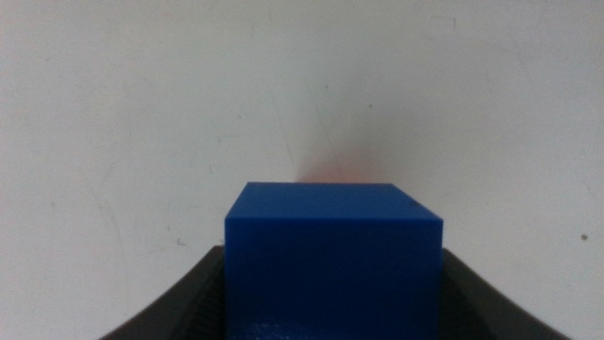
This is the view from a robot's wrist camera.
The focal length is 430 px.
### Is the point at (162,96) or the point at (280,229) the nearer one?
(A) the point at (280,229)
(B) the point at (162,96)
A

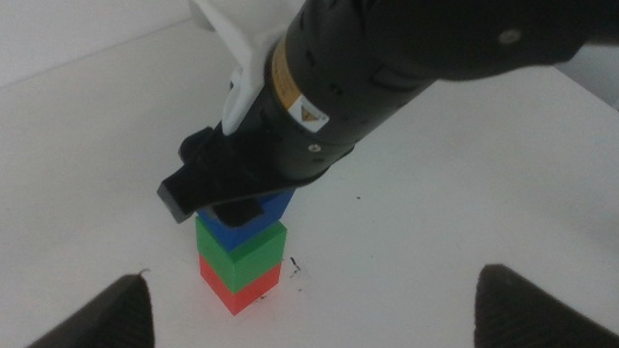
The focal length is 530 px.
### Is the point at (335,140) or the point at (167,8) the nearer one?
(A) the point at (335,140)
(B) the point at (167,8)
A

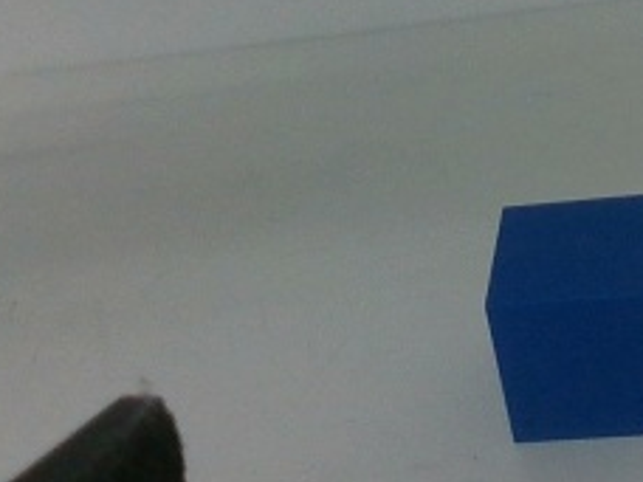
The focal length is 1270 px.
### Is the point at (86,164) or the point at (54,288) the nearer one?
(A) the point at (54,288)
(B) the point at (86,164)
A

